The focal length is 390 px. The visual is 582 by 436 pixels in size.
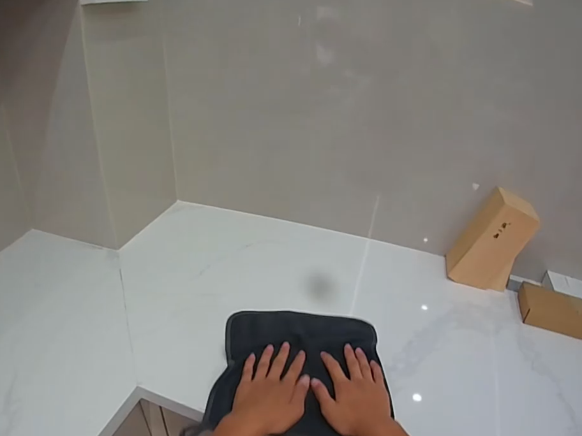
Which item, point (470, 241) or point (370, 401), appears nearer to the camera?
point (370, 401)

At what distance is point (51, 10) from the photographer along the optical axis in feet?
1.981

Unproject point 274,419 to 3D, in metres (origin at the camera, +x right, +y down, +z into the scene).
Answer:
(-0.013, 0.261, 0.466)

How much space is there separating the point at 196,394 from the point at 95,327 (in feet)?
0.816

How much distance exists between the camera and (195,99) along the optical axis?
1.078 m

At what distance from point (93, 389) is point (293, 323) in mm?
358

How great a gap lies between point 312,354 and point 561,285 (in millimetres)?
657

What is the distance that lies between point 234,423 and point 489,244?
641 millimetres

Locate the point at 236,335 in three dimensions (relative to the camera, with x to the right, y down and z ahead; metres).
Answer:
(-0.090, 0.200, 0.646)

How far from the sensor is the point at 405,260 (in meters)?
0.895

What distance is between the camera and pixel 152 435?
0.636 metres

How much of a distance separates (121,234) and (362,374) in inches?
24.10

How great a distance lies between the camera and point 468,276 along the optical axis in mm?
828

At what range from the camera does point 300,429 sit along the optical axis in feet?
1.602

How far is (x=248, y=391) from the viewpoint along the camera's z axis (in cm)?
52.8

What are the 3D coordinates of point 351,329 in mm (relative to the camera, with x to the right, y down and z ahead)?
(113, 194, 682)

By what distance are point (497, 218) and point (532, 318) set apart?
0.729 ft

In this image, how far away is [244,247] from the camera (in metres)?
0.891

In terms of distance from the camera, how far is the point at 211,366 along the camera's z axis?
0.577 metres

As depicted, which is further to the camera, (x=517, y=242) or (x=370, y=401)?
(x=517, y=242)
